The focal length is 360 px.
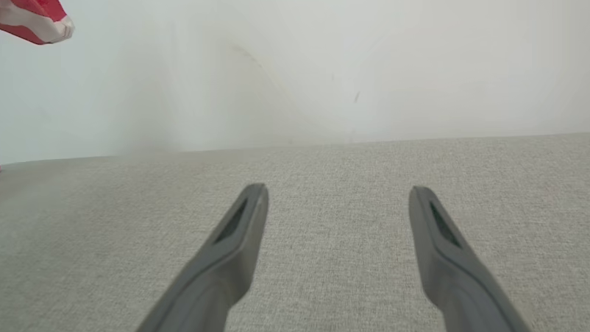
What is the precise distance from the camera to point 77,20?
58.4 centimetres

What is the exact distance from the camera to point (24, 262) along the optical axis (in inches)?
11.18

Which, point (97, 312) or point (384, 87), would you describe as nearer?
point (97, 312)

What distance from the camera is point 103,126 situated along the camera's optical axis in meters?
0.678

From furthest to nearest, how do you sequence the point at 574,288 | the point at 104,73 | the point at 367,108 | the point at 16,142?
the point at 16,142 > the point at 104,73 > the point at 367,108 > the point at 574,288

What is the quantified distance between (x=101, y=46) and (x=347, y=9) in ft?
1.294

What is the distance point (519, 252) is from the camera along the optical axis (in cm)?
19.7

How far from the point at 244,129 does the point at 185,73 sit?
0.125m

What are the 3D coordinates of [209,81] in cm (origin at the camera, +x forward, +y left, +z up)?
(57.4, 13.1, 13.1)

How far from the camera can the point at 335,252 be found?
0.739 ft

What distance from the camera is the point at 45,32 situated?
368 millimetres

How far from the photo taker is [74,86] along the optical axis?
0.652 m

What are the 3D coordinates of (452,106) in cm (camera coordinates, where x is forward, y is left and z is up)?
(49.0, -22.5, 8.4)

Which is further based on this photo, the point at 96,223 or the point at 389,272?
the point at 96,223

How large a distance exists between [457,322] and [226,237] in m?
0.053

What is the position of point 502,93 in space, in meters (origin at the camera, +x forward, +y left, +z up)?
(0.462, -0.285, 0.098)

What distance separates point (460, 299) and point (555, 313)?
0.446ft

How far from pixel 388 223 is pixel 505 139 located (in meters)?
0.177

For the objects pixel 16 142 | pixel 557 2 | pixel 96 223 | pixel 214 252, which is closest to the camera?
pixel 214 252

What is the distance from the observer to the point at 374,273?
20.4 cm

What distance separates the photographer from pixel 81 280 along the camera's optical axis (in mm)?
252

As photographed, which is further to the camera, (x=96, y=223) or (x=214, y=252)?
(x=96, y=223)

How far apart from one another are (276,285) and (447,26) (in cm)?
39.4
